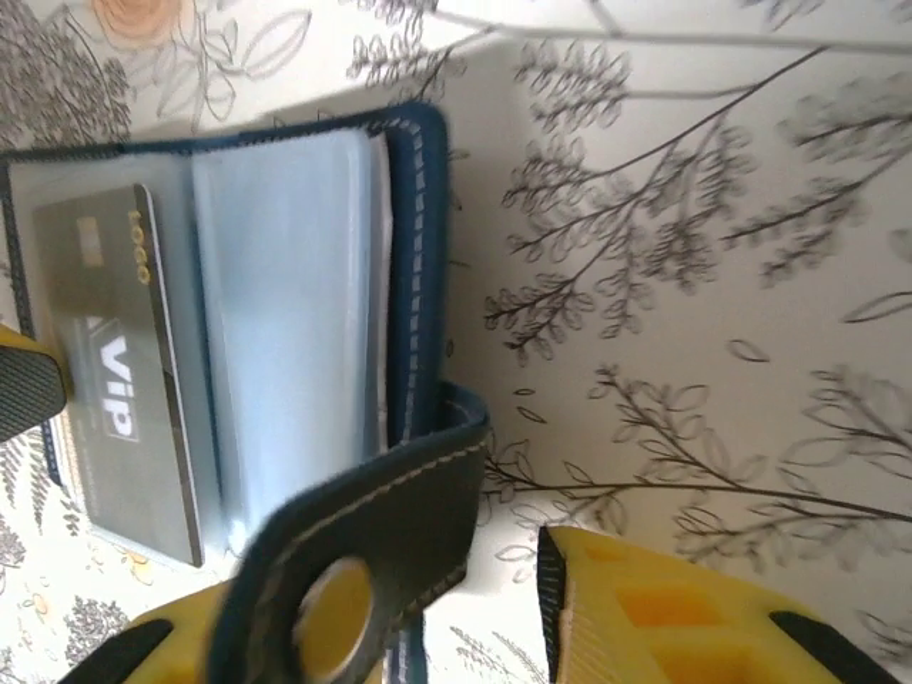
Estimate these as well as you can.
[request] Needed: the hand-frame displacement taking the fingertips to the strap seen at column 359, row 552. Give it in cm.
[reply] left by 1.4 / up by 1.9 / back by 1.8
